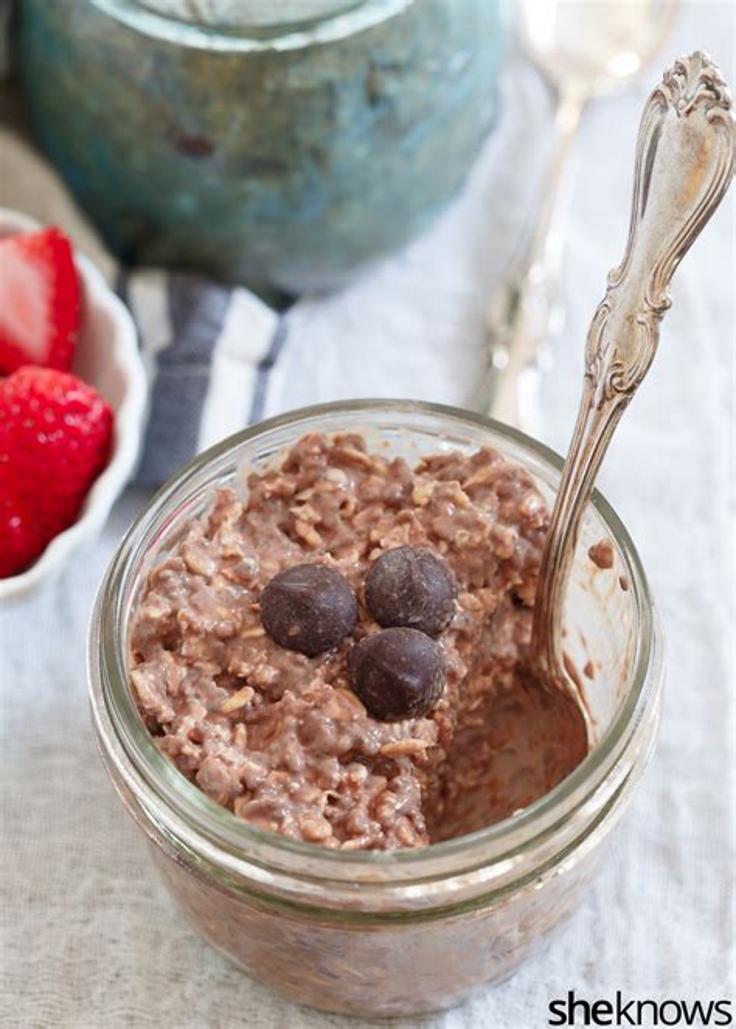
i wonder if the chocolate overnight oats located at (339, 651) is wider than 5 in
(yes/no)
No.
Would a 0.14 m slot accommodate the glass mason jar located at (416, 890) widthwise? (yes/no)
Yes.
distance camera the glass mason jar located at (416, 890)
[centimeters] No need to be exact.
35 cm.
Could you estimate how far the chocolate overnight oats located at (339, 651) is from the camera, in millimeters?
379 mm.
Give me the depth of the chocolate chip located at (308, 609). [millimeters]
371 mm.
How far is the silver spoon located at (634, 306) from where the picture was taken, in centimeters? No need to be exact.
36 cm.
